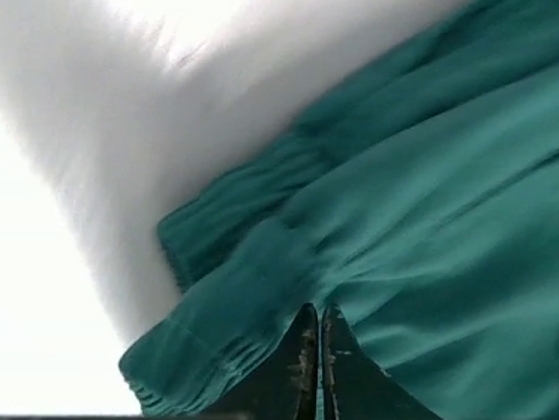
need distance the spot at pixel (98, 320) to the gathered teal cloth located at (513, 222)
about 15.6 cm
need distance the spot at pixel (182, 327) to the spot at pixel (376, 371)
about 7.2 cm
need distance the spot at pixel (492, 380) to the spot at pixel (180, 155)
about 18.0 cm
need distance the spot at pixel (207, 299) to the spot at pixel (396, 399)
about 8.0 cm
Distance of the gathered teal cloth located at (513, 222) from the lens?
about 22.2 cm
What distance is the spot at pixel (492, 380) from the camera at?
about 25.5 cm
